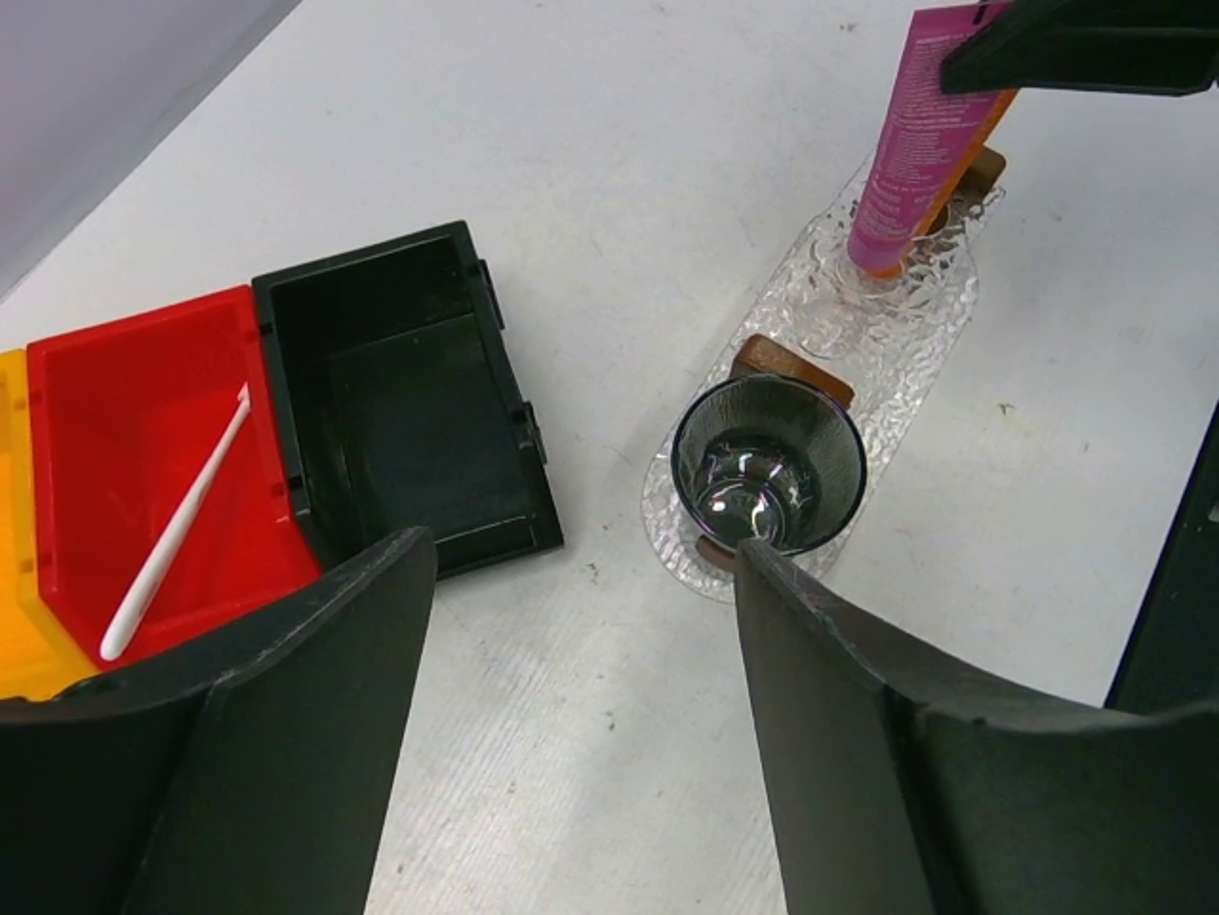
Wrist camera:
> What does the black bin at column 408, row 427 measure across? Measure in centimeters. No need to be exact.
12 cm
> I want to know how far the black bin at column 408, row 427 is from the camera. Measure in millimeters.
451 mm
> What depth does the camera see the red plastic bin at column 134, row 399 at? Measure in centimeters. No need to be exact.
44 cm
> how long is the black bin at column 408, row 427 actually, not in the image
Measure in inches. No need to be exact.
7 in
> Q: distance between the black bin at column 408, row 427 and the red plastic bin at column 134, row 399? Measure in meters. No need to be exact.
0.16 m
